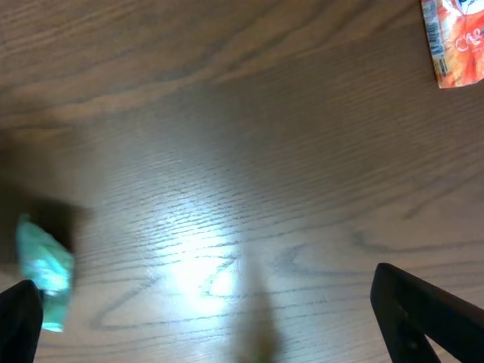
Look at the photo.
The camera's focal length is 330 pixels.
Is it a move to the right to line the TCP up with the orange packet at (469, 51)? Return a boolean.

true

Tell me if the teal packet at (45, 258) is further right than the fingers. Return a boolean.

false

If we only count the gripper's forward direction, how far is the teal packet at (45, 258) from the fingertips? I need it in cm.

roughly 18.8 cm

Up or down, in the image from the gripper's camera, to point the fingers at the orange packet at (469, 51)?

up

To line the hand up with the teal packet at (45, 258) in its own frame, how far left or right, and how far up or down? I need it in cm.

left by 15.0 cm and down by 13.3 cm

